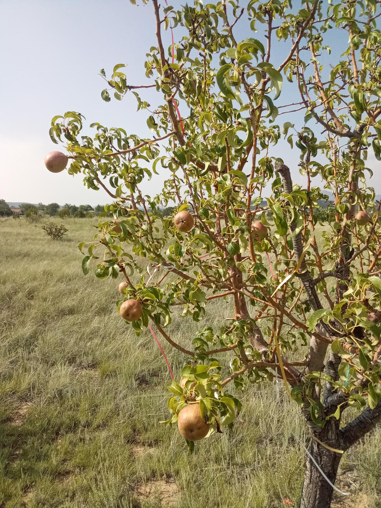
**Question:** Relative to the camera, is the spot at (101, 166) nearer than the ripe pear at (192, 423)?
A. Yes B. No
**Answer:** B.

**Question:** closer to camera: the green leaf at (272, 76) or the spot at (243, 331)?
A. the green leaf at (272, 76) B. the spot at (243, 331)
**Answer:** A.

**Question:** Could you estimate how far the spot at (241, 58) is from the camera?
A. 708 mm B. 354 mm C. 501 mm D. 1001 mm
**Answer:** A.

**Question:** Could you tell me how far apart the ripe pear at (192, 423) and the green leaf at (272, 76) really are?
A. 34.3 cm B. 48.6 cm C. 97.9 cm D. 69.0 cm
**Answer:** D.

